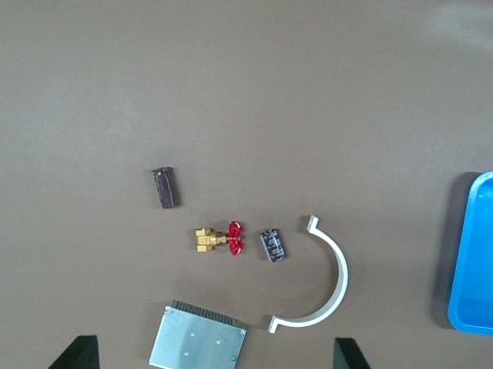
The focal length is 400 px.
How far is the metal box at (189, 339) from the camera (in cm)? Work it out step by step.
Physical span ≈ 12.9 cm
Edges: (158, 330), (238, 355)
Span in the image = √((238 - 158)² + (355 - 330)²) = 84 px
Distance from the camera = focal length × physical span / span in the image = 400 × 12.9 / 84 = 61.4 cm
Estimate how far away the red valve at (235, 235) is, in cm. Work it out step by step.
Physical span ≈ 5.0 cm
Edges: (235, 221), (235, 254)
Span in the image = 254 - 221 = 33 px
Distance from the camera = focal length × physical span / span in the image = 400 × 5.0 / 33 = 60.6 cm
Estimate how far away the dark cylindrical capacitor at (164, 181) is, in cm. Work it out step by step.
Physical span ≈ 6.1 cm
Edges: (161, 168), (171, 207)
Span in the image = √((171 - 161)² + (207 - 168)²) = 40 px
Distance from the camera = focal length × physical span / span in the image = 400 × 6.1 / 40 = 61.0 cm
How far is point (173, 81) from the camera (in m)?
0.618
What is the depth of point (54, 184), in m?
0.626
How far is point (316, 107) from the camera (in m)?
0.630
